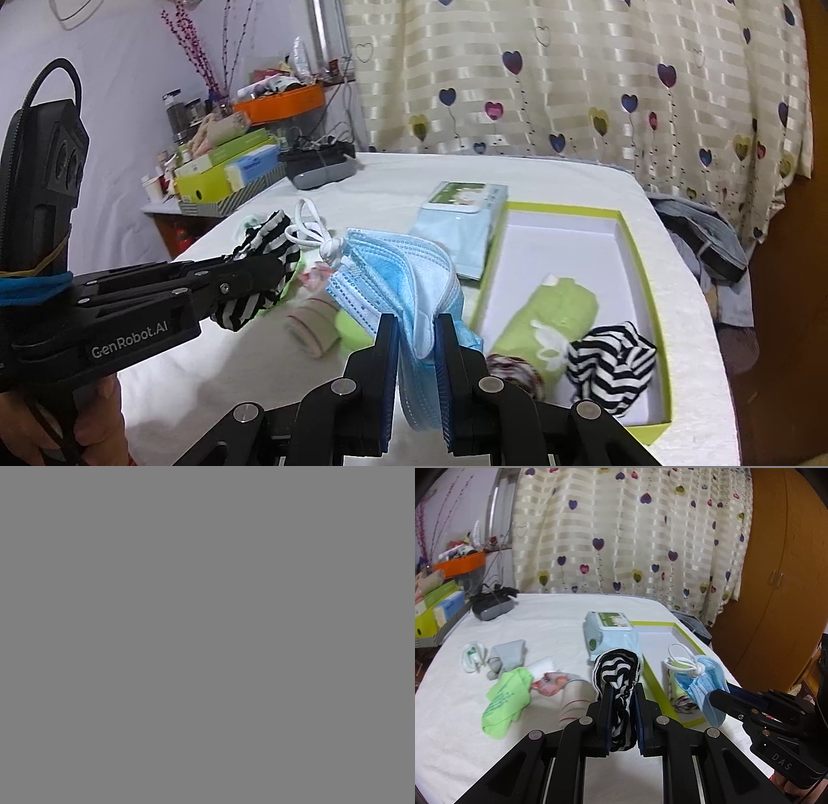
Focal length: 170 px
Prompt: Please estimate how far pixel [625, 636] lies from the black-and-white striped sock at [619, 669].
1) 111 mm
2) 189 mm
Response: 2

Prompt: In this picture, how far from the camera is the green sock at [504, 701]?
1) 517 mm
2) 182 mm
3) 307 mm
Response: 2

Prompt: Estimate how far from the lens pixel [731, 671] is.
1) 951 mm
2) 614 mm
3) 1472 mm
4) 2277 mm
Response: 1

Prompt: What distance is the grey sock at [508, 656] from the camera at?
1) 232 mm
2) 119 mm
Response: 1

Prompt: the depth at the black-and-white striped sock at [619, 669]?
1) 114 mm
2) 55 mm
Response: 1

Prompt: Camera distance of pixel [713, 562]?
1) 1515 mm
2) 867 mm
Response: 2

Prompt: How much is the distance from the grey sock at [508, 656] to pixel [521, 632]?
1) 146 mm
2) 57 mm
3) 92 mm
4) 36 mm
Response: 1

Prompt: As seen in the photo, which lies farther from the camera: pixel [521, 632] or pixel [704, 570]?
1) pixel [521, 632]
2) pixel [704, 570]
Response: 2

